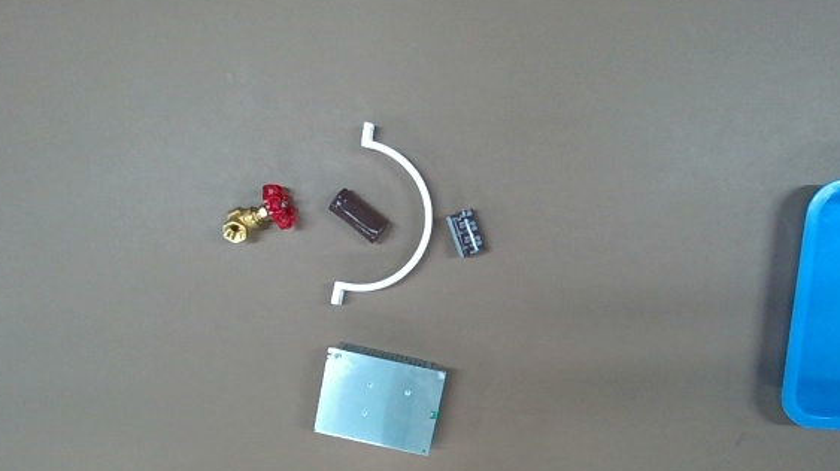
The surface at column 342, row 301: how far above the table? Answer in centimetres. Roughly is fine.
about 0 cm
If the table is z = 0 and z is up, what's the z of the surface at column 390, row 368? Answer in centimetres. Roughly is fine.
about 4 cm
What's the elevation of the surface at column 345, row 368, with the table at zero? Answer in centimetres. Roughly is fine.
about 4 cm
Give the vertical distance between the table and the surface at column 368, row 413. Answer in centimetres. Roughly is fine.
about 4 cm
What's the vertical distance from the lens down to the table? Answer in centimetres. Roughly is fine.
about 65 cm
